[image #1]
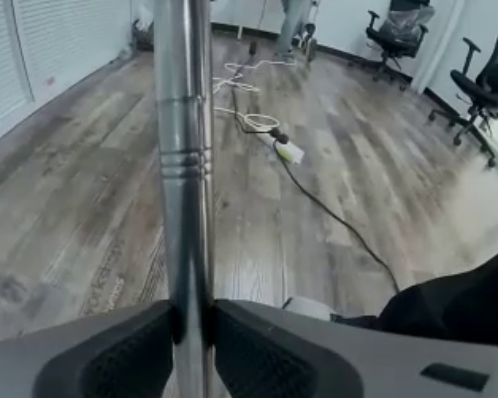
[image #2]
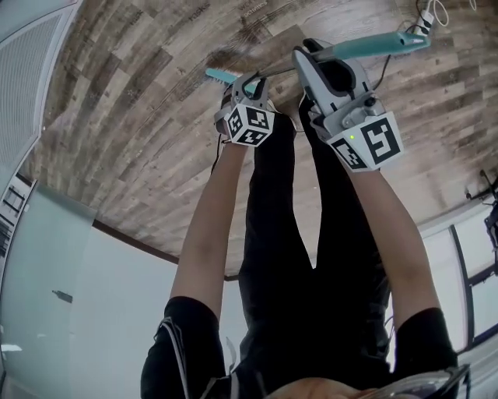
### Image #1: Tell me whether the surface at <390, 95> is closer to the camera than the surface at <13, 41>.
No.

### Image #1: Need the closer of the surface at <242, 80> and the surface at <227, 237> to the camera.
surface at <227, 237>

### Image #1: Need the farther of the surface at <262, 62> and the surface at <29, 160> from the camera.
surface at <262, 62>

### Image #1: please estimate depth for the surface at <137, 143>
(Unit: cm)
69.6

